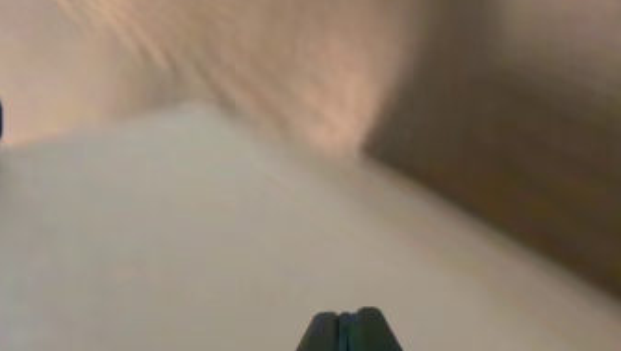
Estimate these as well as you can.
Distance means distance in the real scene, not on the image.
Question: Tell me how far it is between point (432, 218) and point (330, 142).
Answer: 8.3 cm

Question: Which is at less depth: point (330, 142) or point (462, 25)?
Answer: Point (462, 25)

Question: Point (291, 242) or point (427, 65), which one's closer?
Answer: Point (291, 242)

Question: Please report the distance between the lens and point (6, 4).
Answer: 79.0 cm

